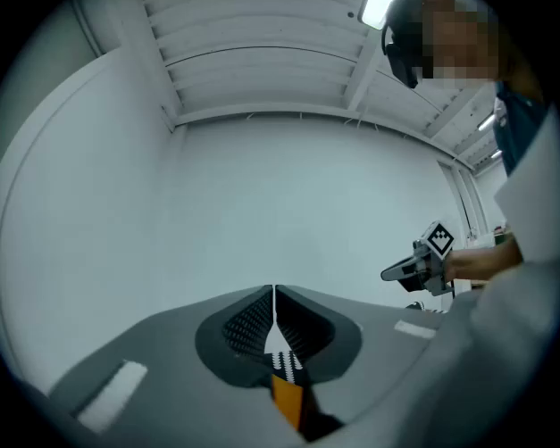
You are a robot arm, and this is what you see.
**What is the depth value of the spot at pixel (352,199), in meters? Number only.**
1.053

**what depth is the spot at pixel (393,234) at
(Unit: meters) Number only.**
0.997

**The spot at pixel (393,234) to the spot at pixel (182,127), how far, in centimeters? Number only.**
240.8

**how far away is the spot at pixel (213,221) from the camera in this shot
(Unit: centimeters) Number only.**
90.9

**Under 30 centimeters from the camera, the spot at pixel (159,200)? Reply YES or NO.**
NO

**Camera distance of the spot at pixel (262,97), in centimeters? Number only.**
116.7

